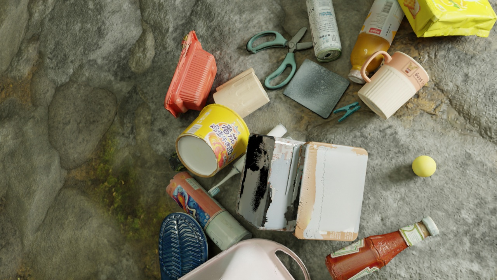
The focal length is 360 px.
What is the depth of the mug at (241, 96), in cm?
82.7
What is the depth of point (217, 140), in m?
0.71
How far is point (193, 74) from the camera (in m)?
0.80
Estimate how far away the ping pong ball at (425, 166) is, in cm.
66.3
